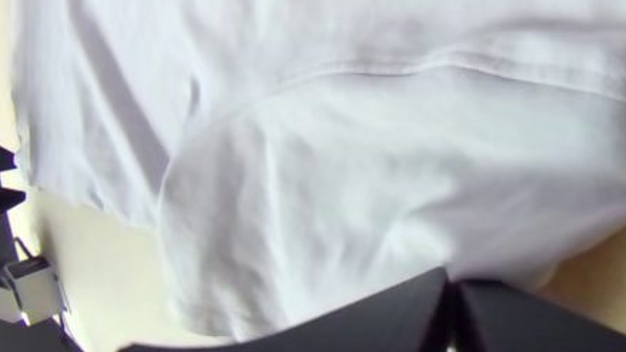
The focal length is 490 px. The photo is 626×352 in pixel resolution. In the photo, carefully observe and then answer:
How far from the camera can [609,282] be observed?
11.0cm

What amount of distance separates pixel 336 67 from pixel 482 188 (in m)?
0.06

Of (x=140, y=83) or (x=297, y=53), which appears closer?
(x=297, y=53)

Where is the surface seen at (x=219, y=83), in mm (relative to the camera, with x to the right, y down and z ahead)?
(-39, -36, 195)

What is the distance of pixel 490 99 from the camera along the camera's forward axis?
0.11 meters

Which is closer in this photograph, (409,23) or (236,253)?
(409,23)

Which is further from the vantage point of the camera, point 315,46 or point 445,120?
point 315,46

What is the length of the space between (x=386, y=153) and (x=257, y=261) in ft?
0.25

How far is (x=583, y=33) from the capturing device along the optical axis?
3.58 inches

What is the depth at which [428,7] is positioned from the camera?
12.5cm

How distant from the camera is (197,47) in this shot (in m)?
0.21

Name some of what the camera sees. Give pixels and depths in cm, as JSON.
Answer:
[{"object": "sleeve", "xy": [342, 198], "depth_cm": 15.4}]

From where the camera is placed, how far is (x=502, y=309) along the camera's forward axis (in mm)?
71

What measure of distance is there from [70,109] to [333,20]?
0.813 feet

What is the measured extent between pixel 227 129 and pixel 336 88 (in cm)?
5.7

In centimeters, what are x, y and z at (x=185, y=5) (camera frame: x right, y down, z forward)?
(-6.1, -7.4, 20.8)

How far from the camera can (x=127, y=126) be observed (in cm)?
26.0

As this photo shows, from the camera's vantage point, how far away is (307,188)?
163 mm
